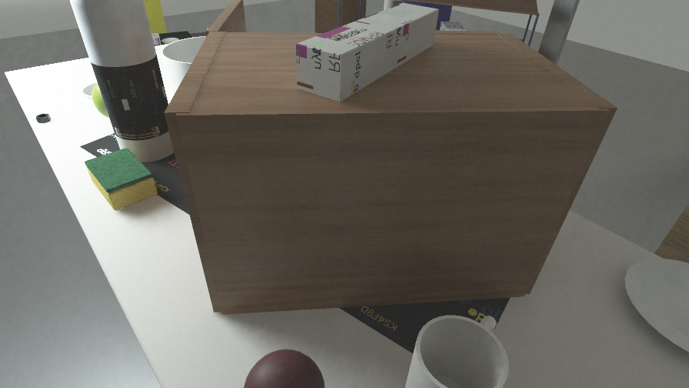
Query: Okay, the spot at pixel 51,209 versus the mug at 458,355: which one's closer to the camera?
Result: mug at 458,355
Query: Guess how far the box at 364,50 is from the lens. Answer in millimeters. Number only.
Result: 324
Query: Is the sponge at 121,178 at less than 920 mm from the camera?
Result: yes
